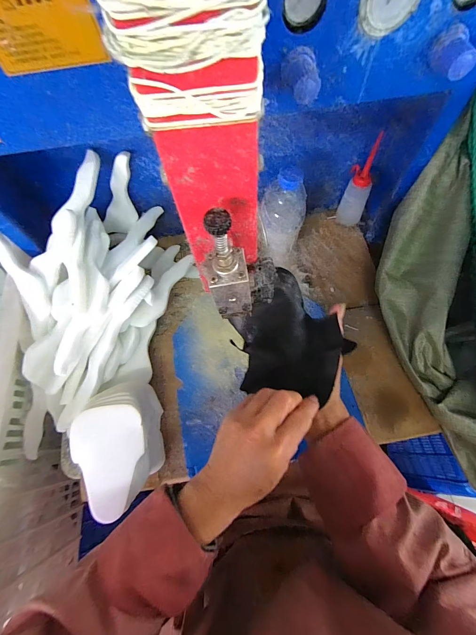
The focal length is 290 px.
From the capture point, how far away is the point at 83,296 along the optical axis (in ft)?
1.50

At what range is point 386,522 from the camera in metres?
0.30

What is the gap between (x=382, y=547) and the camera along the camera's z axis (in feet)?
0.94

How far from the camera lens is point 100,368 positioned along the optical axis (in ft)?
1.60

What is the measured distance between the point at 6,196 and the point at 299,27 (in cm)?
51.4

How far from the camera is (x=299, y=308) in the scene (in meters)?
0.36

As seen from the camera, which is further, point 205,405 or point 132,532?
point 205,405

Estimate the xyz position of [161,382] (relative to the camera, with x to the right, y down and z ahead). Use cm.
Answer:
(-14.0, 11.7, 52.8)

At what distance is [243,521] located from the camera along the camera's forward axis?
49.4 centimetres

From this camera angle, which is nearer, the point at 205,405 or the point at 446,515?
the point at 205,405

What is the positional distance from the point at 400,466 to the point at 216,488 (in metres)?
0.86

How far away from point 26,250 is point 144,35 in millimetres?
475

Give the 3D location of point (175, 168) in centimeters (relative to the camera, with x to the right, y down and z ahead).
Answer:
(-3.8, -9.1, 17.6)

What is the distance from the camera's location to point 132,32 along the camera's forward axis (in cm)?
11.7

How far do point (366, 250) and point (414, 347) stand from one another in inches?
9.41

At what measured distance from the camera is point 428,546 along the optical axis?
289mm

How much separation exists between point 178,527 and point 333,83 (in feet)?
1.62

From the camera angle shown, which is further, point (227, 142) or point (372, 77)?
point (372, 77)

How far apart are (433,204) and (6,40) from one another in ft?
1.86

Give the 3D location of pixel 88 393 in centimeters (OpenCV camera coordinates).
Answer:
(-24.7, 12.5, 48.1)

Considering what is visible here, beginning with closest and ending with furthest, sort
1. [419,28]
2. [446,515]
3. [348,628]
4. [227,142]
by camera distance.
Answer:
[227,142], [348,628], [419,28], [446,515]

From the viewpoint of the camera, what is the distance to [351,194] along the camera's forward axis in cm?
58.3

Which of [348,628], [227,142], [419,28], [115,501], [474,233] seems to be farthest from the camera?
[474,233]
